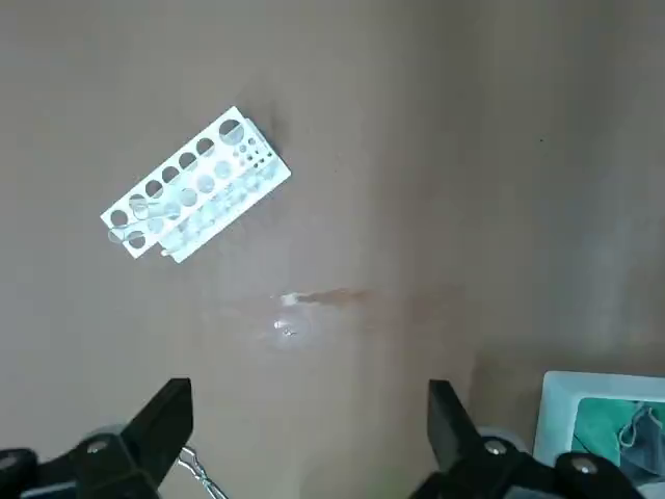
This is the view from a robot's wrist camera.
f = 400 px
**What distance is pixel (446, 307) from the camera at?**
It's about 62.6 centimeters away.

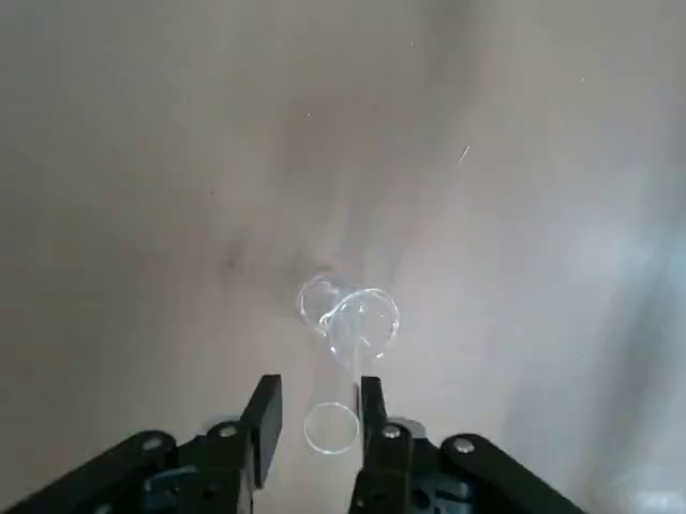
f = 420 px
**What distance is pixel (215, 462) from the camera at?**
It's about 9.4 centimeters away.

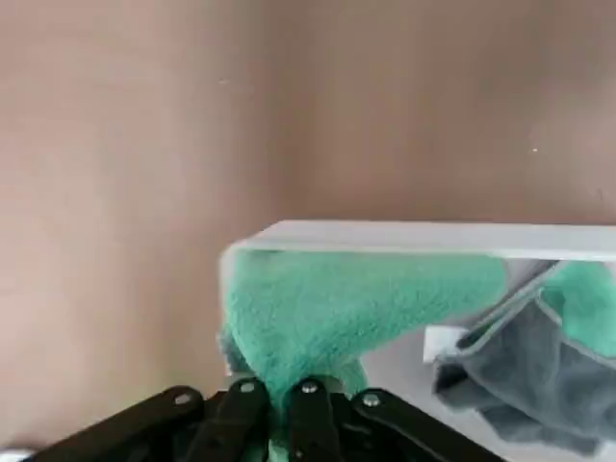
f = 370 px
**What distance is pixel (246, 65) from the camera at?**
It's about 28.4 centimeters away.

